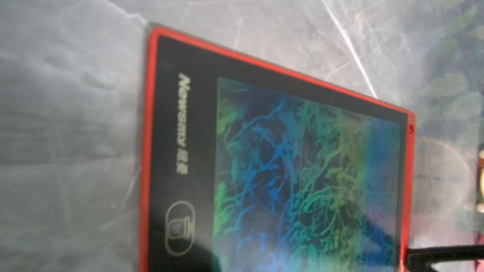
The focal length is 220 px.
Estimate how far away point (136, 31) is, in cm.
8.1
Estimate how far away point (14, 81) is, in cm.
6.5
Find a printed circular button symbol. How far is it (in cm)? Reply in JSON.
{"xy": [182, 214], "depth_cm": 8.7}
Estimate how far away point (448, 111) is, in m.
0.232
